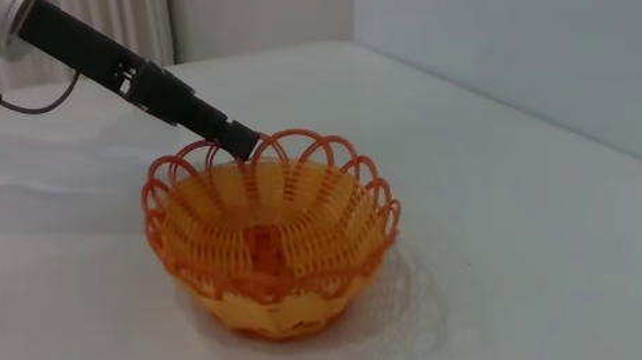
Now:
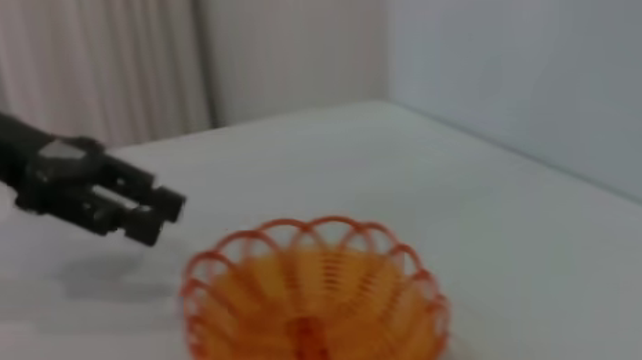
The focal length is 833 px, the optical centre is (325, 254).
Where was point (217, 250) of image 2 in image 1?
[181, 155]
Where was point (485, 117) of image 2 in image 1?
[451, 56]
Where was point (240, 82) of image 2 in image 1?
[215, 24]
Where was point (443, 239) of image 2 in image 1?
[403, 163]
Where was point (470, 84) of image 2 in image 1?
[438, 23]
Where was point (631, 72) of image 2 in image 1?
[590, 8]
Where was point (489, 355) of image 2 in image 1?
[437, 262]
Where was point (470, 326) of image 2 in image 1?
[421, 238]
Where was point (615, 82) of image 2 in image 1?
[575, 17]
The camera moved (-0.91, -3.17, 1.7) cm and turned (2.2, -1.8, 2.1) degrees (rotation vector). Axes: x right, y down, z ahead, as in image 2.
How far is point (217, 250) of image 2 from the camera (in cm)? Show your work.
In image 1: (181, 155)
Lens distortion: small
Without the rotation = (181, 155) rotated by (-2.2, 1.8, -2.1) degrees = (205, 193)
Parallax in y = 193 - 250 = -57 px
Pixels from centre = 193 - 254 = -61 px
Depth = (focal length * move down - pixels from centre * move ahead) / parallax = (833 * (-3.17) - (-61) * 1.7) / (-57) = (-2640.61 - (-103.7)) / (-57) = -2536.91 / (-57) = 44.5 cm
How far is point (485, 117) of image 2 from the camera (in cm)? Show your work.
In image 1: (451, 56)
Lens distortion: small
Without the rotation = (451, 56) rotated by (-2.2, 1.8, -2.1) degrees = (470, 84)
Parallax in y = 84 - 117 = -33 px
Pixels from centre = 84 - 254 = -170 px
Depth = (focal length * move down - pixels from centre * move ahead) / parallax = (833 * (-3.17) - (-170) * 1.7) / (-33) = (-2640.61 - (-289)) / (-33) = -2351.61 / (-33) = 71.3 cm
